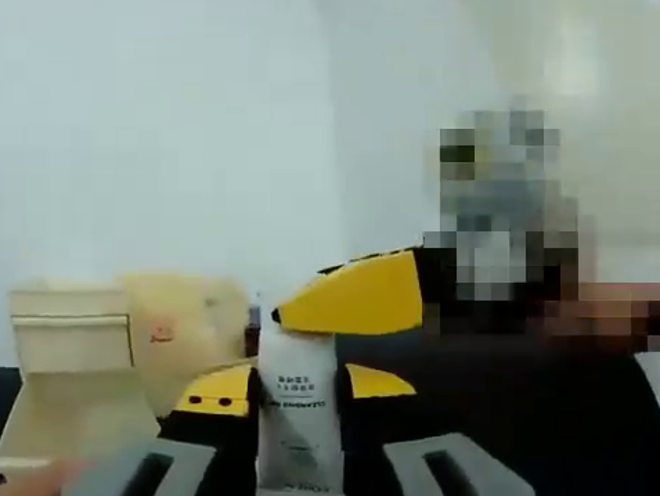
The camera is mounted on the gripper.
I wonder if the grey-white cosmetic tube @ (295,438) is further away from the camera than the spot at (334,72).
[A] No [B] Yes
[A]
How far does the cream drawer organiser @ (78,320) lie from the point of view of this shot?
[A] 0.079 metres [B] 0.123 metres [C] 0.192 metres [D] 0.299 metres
[C]
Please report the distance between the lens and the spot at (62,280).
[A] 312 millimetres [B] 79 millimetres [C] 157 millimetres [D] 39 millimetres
[A]
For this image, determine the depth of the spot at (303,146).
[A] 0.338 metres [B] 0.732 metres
[B]
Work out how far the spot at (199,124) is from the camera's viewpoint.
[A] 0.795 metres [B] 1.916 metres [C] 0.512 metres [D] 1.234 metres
[C]
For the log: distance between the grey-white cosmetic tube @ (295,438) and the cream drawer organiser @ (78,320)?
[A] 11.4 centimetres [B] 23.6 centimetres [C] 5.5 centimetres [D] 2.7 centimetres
[B]
